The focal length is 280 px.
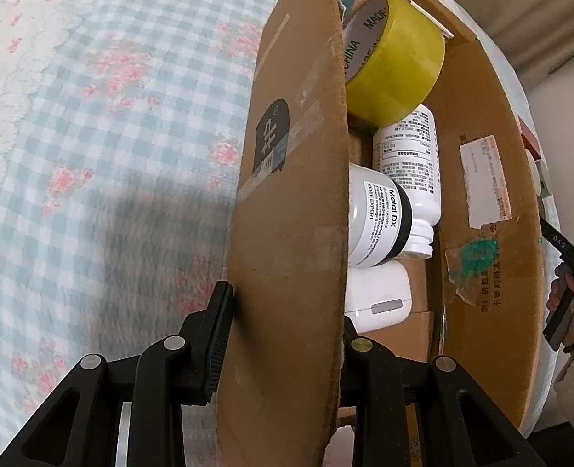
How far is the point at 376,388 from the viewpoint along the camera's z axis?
65 mm

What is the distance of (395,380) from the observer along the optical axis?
67 mm

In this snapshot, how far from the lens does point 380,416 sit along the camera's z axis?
0.056 meters

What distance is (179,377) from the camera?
0.071 m

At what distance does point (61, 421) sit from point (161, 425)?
0.037 metres

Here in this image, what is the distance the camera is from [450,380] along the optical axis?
6.6cm

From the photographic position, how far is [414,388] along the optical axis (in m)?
0.073

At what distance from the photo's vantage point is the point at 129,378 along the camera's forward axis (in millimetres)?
68

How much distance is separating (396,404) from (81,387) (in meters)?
0.088

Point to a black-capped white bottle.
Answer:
[380, 219]

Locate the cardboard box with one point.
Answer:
[292, 215]

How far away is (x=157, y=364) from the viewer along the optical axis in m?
0.068

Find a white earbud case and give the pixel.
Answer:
(375,302)

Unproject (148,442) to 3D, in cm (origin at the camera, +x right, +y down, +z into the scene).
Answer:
(-2.8, 4.5, 4.2)

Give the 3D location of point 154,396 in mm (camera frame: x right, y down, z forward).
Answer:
(-32, 41, 56)

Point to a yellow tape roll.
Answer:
[394,63]
